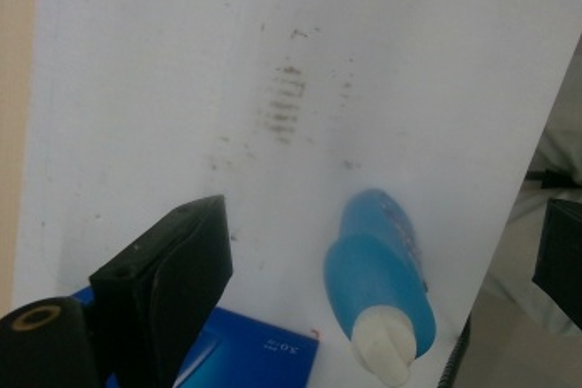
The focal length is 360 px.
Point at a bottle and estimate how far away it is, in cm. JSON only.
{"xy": [373, 283], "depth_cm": 20.1}
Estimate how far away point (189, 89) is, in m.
0.36
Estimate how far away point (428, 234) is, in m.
0.36
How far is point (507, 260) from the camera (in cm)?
49.0
